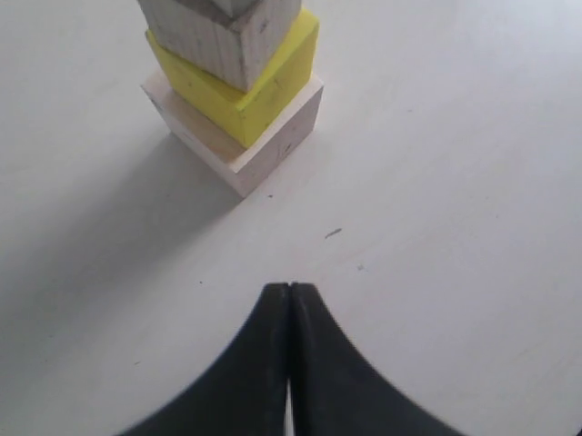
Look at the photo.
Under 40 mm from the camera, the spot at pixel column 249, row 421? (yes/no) No.
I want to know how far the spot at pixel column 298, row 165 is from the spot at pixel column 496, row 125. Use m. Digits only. 0.162
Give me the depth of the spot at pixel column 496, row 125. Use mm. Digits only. 359
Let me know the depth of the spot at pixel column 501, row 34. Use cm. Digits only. 37.5
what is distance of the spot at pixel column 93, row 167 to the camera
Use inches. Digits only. 13.5
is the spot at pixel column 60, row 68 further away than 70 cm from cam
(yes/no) No.
